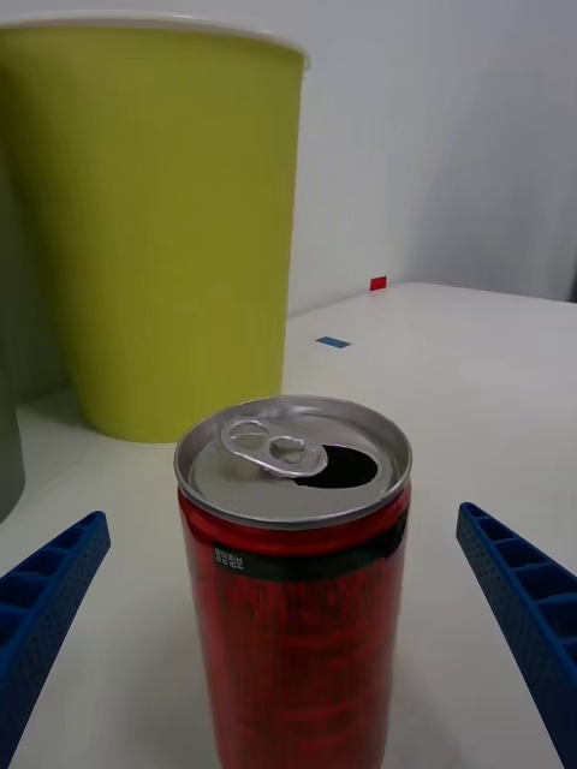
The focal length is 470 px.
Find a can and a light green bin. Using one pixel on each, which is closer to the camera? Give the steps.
Can: pixel (296, 578), depth ≈ 8.7 cm
Light green bin: pixel (158, 228), depth ≈ 25.4 cm
Comparison: 8.7 < 25.4
Closer to the camera: can
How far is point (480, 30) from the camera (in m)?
0.69
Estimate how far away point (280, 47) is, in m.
0.25
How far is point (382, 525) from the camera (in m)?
0.09
